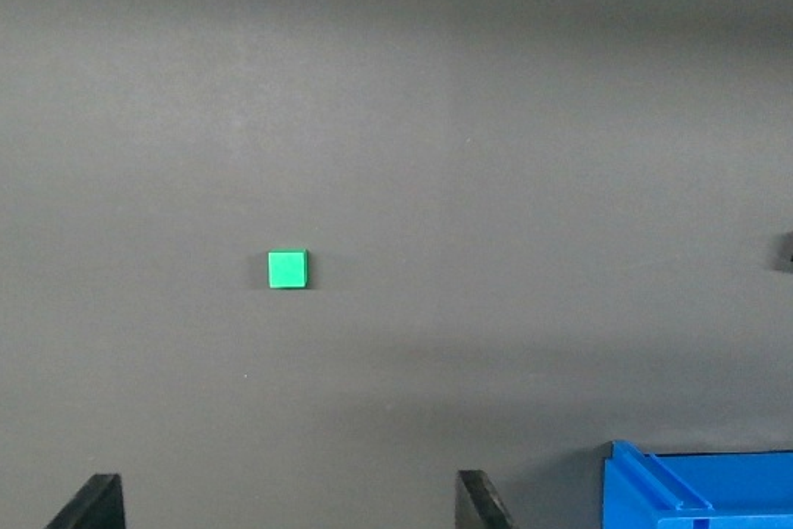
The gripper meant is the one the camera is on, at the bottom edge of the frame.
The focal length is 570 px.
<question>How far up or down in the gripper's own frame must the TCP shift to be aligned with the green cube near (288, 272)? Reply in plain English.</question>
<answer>The TCP, moving up or down in the end effector's frame to center on the green cube near (288, 272), needs to go 0.048 metres up.</answer>
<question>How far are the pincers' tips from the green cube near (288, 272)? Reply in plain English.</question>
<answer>The distance separating the green cube near (288, 272) from the fingertips is 0.413 metres.</answer>
